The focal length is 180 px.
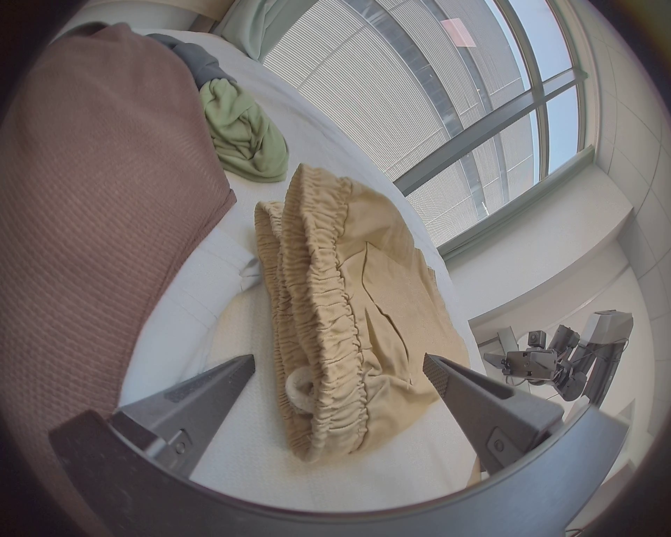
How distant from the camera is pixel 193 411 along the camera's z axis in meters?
0.039

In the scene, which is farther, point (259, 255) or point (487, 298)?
point (487, 298)

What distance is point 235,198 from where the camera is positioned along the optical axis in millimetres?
117

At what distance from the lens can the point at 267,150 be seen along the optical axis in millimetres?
140

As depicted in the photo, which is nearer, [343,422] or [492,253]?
[343,422]

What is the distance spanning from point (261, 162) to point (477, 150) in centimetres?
172.7

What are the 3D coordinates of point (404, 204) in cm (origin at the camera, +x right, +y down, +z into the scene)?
(40.9, -38.0, 99.2)

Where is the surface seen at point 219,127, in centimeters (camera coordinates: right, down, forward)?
(-9.5, -11.6, 10.9)

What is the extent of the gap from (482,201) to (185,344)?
86.34 inches

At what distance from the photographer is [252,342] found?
89mm

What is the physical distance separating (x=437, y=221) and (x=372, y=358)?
6.325 feet

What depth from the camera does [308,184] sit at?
0.088 m

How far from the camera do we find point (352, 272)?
0.124m

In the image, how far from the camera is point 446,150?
1.090m

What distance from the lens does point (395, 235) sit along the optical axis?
7.64 inches

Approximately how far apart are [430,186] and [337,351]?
164.4 cm

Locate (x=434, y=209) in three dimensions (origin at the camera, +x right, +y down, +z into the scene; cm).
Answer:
(93.7, -55.8, 152.7)

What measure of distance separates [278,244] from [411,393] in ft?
0.433

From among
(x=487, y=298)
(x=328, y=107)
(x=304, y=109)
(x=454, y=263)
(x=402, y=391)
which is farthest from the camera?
(x=454, y=263)

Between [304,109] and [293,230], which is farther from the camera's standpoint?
[304,109]

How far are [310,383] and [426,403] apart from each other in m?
0.133

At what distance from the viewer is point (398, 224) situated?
0.621 ft

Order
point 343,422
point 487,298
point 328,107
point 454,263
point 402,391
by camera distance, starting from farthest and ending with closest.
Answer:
point 454,263, point 487,298, point 328,107, point 402,391, point 343,422
